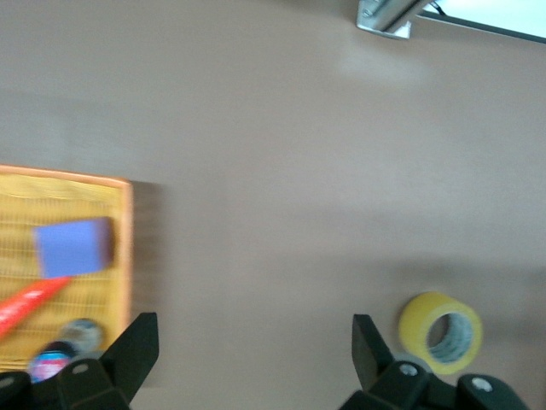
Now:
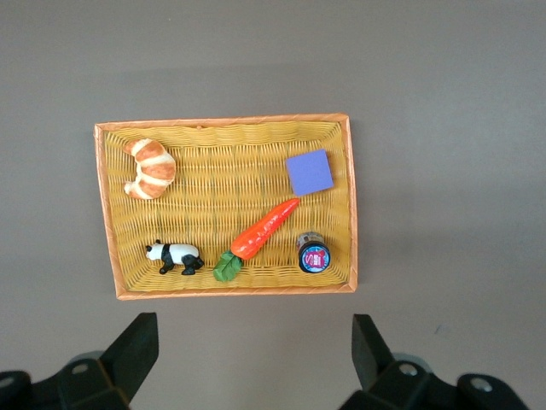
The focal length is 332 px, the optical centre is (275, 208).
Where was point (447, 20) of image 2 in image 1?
[286, 85]
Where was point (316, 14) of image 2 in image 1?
[125, 47]
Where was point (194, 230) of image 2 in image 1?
out of view
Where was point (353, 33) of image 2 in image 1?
[171, 79]
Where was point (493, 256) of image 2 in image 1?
[317, 363]
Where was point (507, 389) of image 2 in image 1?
on the gripper
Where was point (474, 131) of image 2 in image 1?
[307, 216]
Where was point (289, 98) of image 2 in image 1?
[78, 144]
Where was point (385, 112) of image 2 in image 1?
[201, 179]
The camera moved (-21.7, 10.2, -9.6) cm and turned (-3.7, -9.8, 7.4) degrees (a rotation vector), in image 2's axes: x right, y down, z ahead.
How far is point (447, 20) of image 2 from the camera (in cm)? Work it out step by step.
In image 1: (286, 85)
Lens distortion: small
Corrected for the turn = (286, 85) rotated by (3.7, 9.8, -7.4) degrees = (326, 54)
Parallax in x = 326 − 447 = -121 px
Pixels from centre = 326 − 275 = 51 px
Depth = (focal length × move right − pixels from centre × move ahead) / parallax = (332 × (-21.7) − 51 × (-9.6)) / (-121) = (-7204.4 − (-489.6)) / (-121) = -6714.8 / (-121) = 55.5 cm
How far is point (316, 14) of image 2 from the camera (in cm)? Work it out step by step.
In image 1: (125, 47)
Lens distortion: small
Corrected for the turn = (125, 47) rotated by (3.7, 9.8, -7.4) degrees = (166, 48)
Parallax in x = 166 − 316 = -150 px
Pixels from centre = 166 − 275 = -109 px
Depth = (focal length × move right − pixels from centre × move ahead) / parallax = (332 × (-21.7) − (-109) × (-9.6)) / (-150) = (-7204.4 − 1046.4) / (-150) = -8250.8 / (-150) = 55.0 cm
